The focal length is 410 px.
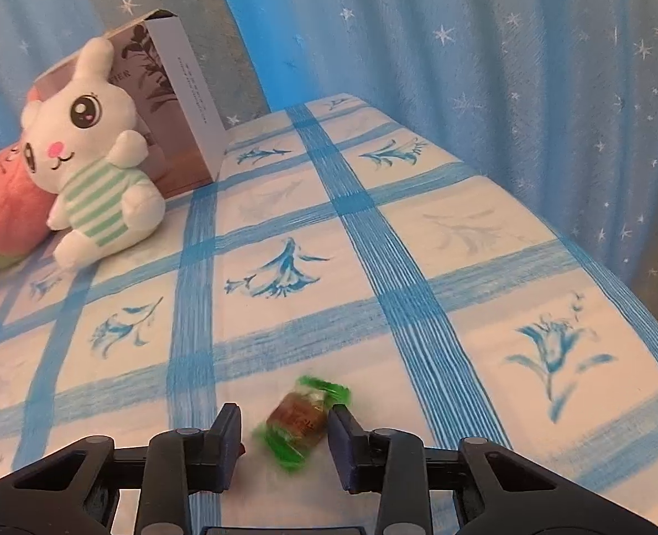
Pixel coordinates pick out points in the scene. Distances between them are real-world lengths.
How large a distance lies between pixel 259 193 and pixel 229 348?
17.0 cm

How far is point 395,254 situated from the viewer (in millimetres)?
242

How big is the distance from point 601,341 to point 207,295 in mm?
226

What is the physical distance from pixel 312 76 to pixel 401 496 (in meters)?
0.590

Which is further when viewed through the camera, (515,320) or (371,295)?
(371,295)

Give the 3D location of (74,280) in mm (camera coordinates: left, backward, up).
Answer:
(227, -321, -6)

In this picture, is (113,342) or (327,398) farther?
(113,342)

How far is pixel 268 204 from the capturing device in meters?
0.325

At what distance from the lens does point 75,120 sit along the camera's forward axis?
26.9 centimetres

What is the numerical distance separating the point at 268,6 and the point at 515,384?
563mm

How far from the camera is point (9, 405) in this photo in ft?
0.705

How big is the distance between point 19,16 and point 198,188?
1.672ft

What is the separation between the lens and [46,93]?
31.2 centimetres

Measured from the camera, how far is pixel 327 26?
1.678ft

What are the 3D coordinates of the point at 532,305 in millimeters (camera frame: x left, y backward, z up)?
(-103, -190, -16)

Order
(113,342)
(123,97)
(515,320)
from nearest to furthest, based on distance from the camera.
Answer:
(515,320), (113,342), (123,97)

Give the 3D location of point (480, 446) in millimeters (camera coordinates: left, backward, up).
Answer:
(-36, -84, -40)

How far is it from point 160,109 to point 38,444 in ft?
0.978

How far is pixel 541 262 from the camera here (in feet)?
0.691

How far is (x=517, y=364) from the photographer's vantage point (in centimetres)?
16.8

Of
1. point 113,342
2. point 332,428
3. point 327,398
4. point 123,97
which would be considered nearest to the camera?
point 332,428

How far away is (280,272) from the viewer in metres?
0.253
